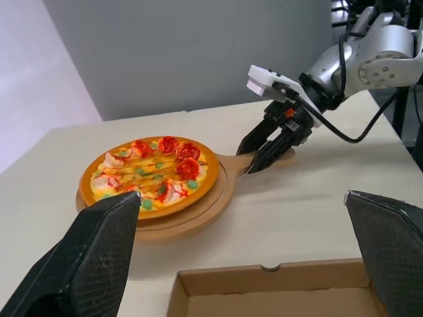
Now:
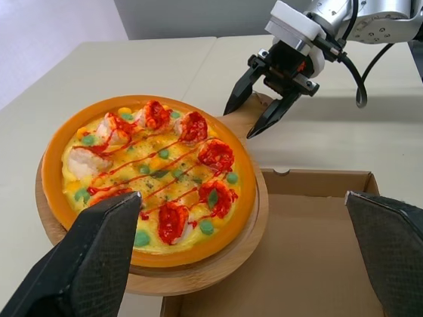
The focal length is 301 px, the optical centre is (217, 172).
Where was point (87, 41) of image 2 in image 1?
[58, 127]
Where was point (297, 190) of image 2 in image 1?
[292, 284]
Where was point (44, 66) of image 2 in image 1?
[12, 158]
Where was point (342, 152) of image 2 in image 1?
[335, 227]
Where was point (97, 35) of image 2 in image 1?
[69, 120]
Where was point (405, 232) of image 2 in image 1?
on the gripper
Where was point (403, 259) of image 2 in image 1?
on the gripper
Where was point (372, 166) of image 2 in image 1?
hidden
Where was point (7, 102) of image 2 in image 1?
out of view
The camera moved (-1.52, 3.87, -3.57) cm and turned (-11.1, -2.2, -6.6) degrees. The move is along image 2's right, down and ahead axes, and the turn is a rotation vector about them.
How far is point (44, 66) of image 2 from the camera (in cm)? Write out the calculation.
Match in image 1: (12, 158)
Lens distortion: small
With the camera's turn undone = (12, 158) rotated by (11.1, 2.2, 6.6) degrees = (28, 76)
Parallax in x = 28 - 44 = -16 px
Pixels from centre = 28 - 217 = -189 px
Depth = (focal length * move right - pixels from centre * move ahead) / parallax = (301 * (-1.52) - (-189) * (-3.57)) / (-16) = (-457.52 - 674.73) / (-16) = -1132.25 / (-16) = 70.8 cm
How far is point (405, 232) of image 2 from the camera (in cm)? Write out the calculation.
Match in image 1: it moves with the camera, so can't triangulate
Depth ~ 7.1 cm
